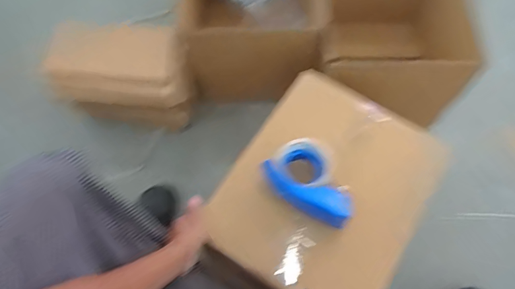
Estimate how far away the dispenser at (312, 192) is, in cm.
67.5
